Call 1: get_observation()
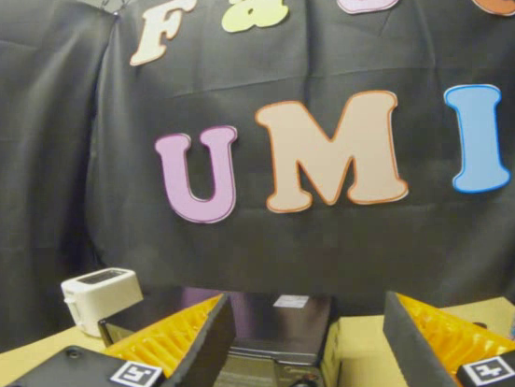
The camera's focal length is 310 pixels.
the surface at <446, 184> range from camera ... 620 mm
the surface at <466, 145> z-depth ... 592 mm
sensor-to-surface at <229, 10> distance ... 821 mm
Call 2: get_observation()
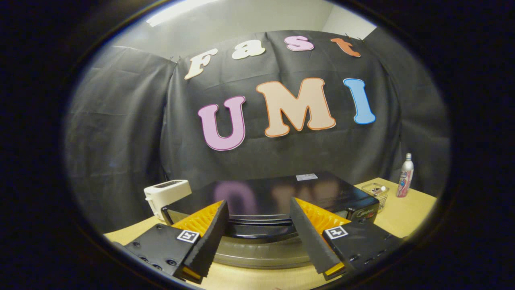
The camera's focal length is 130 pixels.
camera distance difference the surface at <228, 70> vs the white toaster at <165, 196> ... 263 mm
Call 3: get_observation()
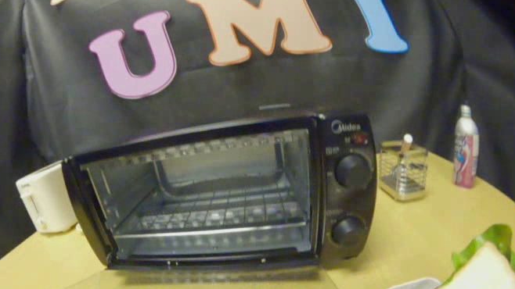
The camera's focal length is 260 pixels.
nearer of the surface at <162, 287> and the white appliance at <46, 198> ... The surface at <162, 287>
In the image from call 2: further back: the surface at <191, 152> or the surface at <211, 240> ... The surface at <191, 152>
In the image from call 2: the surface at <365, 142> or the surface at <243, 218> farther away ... The surface at <365, 142>
